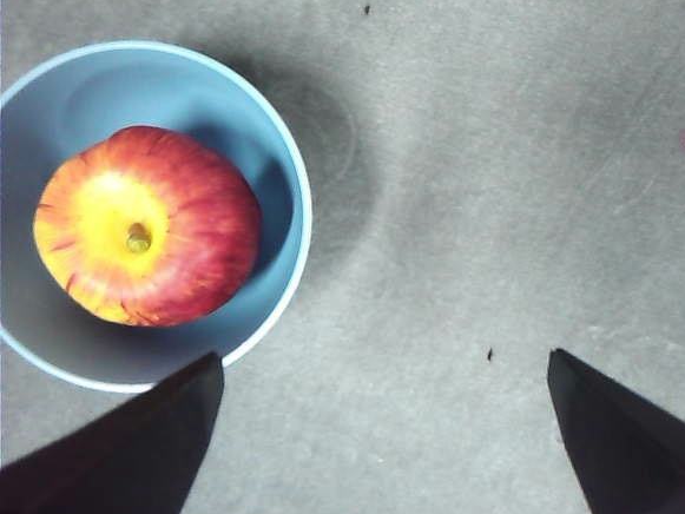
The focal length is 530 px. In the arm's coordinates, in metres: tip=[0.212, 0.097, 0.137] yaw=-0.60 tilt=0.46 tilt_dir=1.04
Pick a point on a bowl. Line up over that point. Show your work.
Bowl: pixel (143, 77)
Where the gripper would land: (395, 327)
Offset right in the picture ≈ -0.099 m
Offset up in the picture ≈ 0.098 m
Picture right, in the arm's axes = (cos(yaw), sin(yaw)) = (cos(-0.60), sin(-0.60)) = (0.825, -0.565)
Picture up, in the arm's axes = (-sin(yaw), cos(yaw)) = (0.565, 0.825)
Move = offset right × picture right + offset up × picture up = -0.099 × (0.825, -0.565) + 0.098 × (0.565, 0.825) = (-0.026, 0.137) m
New position = tip + move = (0.212, 0.097) + (-0.026, 0.137) = (0.186, 0.234) m
Length of the move = √((-0.026)² + 0.137²) = 0.139 m
Lined up before the move (within 0.02 m)? 0.139 ≥ 0.02, so no
